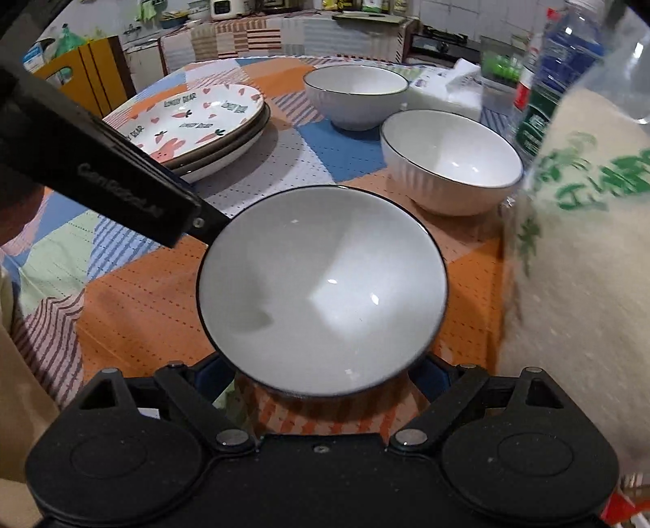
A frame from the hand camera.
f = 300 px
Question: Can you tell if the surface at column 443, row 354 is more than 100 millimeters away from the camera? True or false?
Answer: true

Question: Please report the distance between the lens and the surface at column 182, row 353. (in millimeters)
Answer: The camera is 177 millimeters from the surface at column 182, row 353.

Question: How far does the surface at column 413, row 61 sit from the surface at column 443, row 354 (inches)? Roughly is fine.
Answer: Straight line: 51 inches.

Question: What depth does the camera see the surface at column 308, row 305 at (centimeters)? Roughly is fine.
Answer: Roughly 17 centimeters from the viewpoint.

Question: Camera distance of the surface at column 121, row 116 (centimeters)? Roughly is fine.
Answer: Looks like 43 centimeters.

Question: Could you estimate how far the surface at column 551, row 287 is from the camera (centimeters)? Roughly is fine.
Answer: Estimated at 9 centimeters.

